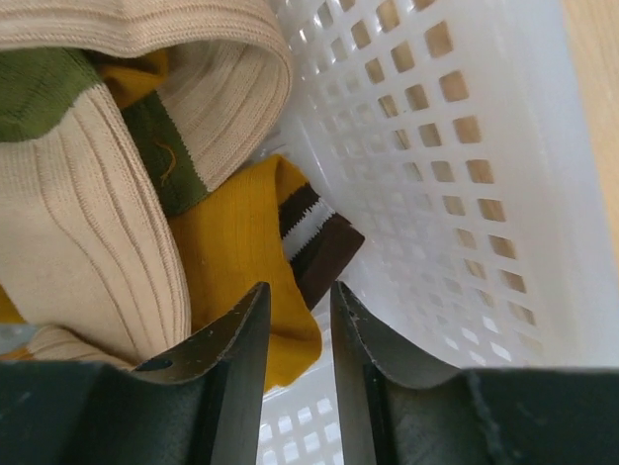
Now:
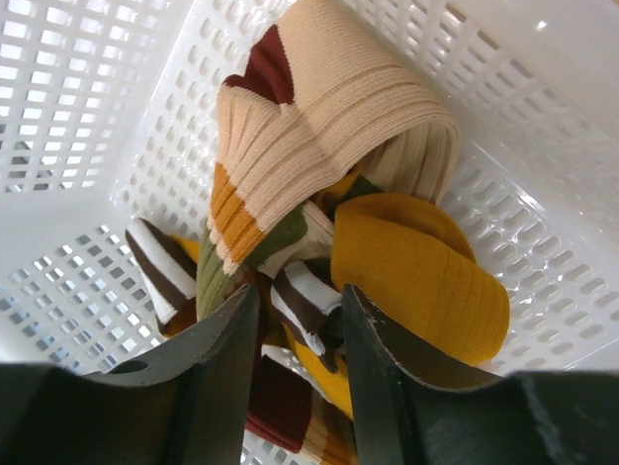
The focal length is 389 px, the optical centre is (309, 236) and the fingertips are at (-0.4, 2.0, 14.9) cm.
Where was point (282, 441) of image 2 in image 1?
out of view
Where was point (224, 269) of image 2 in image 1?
out of view
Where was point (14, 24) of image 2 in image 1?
out of view
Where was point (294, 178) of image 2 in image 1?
[56, 8]
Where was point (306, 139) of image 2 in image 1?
out of view
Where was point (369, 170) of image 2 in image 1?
[171, 95]
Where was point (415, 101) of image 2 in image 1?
[266, 20]
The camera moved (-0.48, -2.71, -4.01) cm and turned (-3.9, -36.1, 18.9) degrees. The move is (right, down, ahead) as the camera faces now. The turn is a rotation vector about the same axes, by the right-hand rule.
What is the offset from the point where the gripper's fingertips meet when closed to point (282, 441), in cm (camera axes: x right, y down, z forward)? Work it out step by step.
Same point in image 1: out of view, so can't triangulate
Depth by eye ≈ 19.1 cm
Right of the camera = (x - centre x) * depth / focal length = (282 - 309) * 19.1 / 389 = -1.3 cm
Down from the camera = (y - centre y) * depth / focal length = (441 - 236) * 19.1 / 389 = 10.1 cm
From the fingertips = (right, down, depth) - fingertips = (-1.3, 10.1, 19.1) - (-0.4, 2.0, 14.9) = (-0.9, 8.1, 4.2) cm
If I closed now, would that point be between the fingertips? no
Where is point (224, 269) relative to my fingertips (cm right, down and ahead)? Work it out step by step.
Same point in image 1: out of view, so can't triangulate
Depth by eye ≈ 15.9 cm
Right of the camera = (x - centre x) * depth / focal length = (224 - 309) * 15.9 / 389 = -3.5 cm
Down from the camera = (y - centre y) * depth / focal length = (269 - 236) * 15.9 / 389 = 1.3 cm
From the fingertips = (right, down, depth) - fingertips = (-3.5, 1.3, 15.9) - (-0.4, 2.0, 14.9) = (-3.1, -0.7, 1.0) cm
If I closed now, would that point be between the fingertips? maybe
